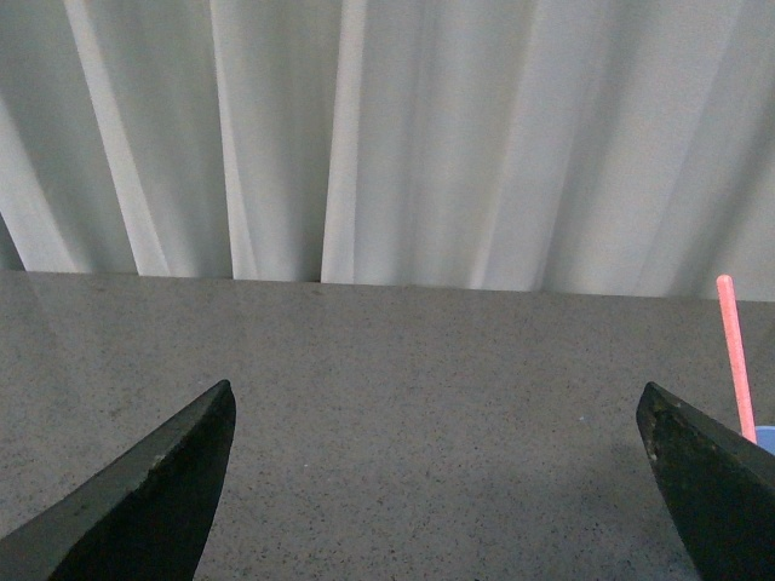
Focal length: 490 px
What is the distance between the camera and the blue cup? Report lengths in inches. 13 inches
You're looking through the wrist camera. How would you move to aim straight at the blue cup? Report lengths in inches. Right: 10 inches; down: 7 inches
